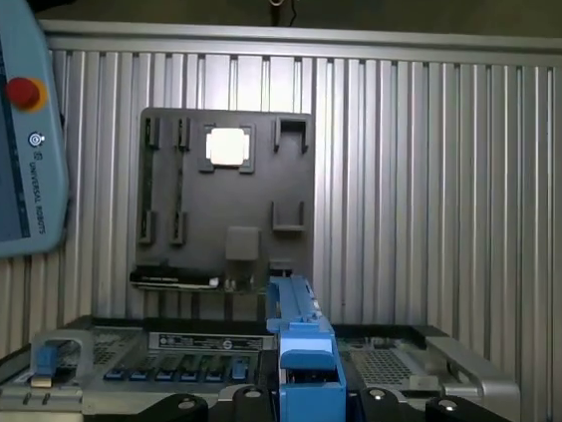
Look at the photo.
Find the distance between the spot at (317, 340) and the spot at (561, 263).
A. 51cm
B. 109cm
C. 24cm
A.
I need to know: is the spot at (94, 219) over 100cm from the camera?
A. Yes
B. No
B.
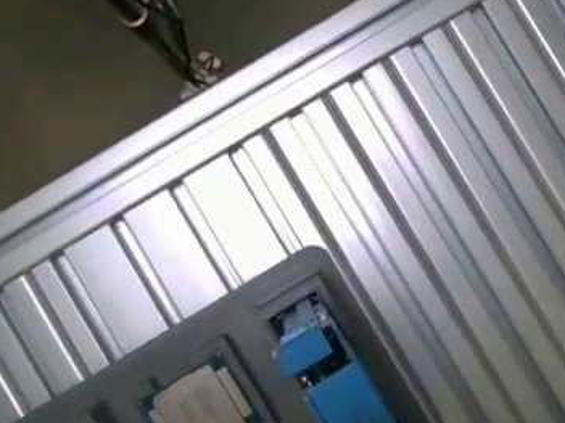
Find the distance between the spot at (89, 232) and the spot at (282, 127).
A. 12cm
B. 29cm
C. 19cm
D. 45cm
A.
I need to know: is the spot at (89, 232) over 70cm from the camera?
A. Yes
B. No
B.
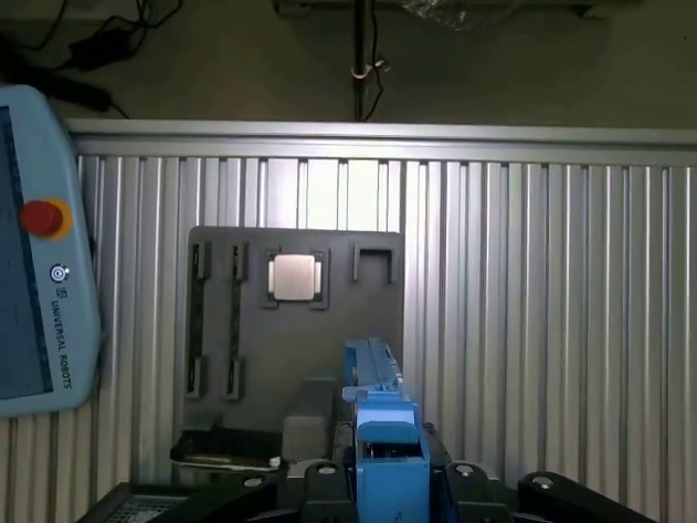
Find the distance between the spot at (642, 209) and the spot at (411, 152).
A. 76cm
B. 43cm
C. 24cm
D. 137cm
C.
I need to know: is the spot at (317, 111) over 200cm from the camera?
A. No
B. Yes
A.
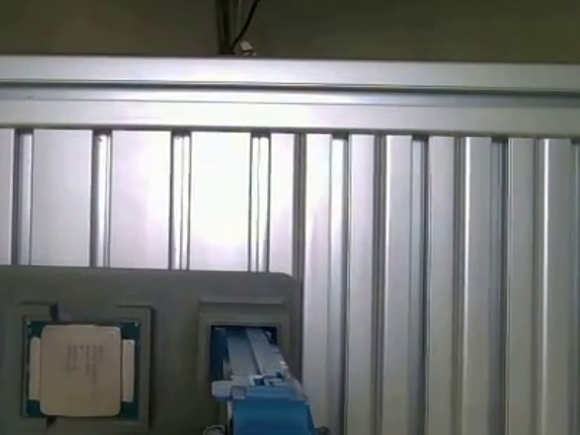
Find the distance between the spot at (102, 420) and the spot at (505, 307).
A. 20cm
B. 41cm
A.
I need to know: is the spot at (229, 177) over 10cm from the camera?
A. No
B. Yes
B.
